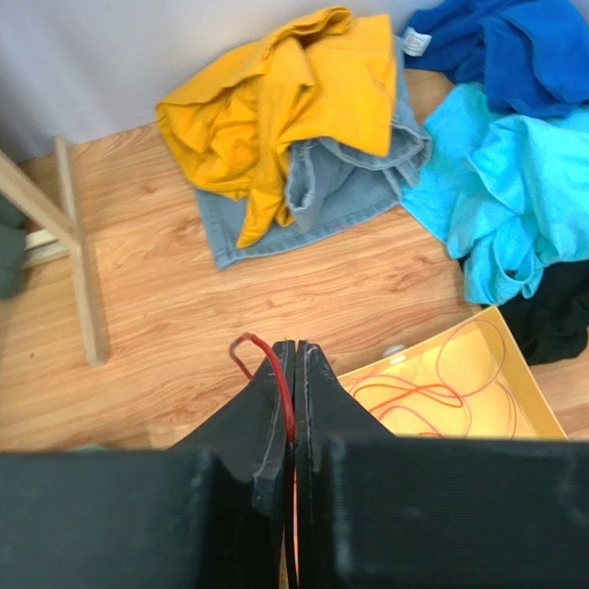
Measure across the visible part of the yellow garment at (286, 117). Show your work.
Physical size ≈ 23.3 cm
Endpoints: (193, 183), (393, 43)
Size in pixels = √((393 − 193)² + (183 − 43)²) = 244 px
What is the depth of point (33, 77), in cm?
51.8
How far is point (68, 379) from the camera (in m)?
0.52
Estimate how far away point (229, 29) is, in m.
0.53
